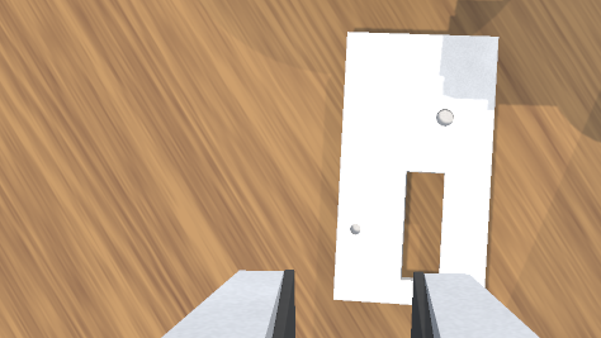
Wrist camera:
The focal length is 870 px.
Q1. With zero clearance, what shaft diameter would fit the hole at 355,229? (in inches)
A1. 0.2

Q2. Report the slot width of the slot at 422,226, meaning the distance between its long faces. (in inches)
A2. 0.7

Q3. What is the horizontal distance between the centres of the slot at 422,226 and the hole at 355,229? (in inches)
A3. 1.3

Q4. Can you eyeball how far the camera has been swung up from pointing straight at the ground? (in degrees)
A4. 9

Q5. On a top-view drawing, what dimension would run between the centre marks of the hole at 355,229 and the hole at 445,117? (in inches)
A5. 2.7

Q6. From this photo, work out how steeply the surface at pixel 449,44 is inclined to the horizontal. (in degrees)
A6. 0

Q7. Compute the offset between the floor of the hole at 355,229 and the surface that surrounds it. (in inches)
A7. 0.2

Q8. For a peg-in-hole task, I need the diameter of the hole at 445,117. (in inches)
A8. 0.3

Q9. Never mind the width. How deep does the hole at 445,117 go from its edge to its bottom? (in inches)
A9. 0.3

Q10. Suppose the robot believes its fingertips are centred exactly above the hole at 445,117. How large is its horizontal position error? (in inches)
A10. 2.3

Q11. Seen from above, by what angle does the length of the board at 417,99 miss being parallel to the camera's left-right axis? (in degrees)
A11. 87

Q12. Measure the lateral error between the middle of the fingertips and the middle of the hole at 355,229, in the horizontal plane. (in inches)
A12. 1.0

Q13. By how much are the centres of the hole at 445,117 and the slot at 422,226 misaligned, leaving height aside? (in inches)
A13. 2.1

